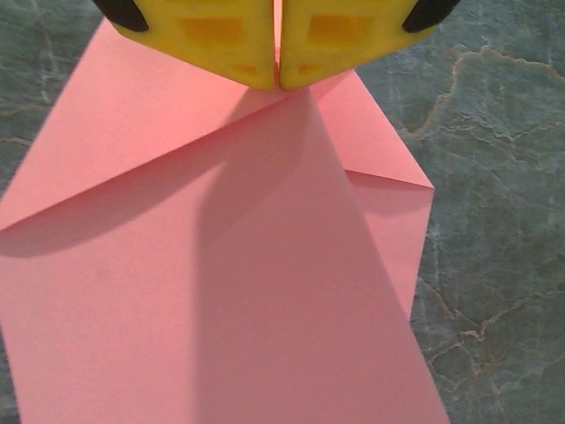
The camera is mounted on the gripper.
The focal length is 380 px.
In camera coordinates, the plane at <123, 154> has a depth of 10 cm.
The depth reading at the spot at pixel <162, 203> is 9 cm.
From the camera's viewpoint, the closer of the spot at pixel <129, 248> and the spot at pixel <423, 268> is the spot at pixel <129, 248>.
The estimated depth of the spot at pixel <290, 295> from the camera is 9 cm.
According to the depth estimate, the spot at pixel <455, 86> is 16 cm from the camera.
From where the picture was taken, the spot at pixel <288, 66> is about 8 cm away.
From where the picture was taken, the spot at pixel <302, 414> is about 9 cm away.
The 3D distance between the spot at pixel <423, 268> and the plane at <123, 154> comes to 12 cm.
